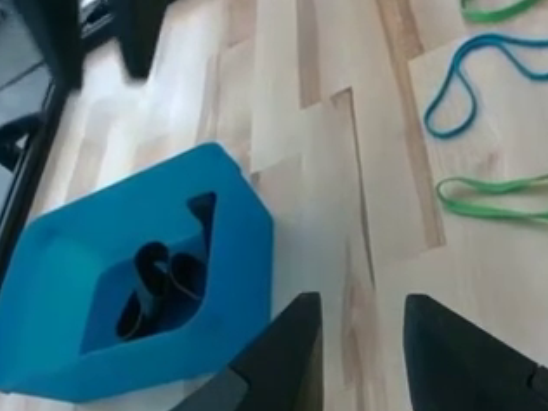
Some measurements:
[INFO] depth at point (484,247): 280 mm
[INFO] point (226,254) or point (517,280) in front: Point (517,280)
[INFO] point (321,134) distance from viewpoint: 399 mm
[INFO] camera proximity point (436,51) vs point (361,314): Point (361,314)
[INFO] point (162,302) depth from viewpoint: 372 mm
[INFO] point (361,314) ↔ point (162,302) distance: 140 mm
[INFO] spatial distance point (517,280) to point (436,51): 183 mm
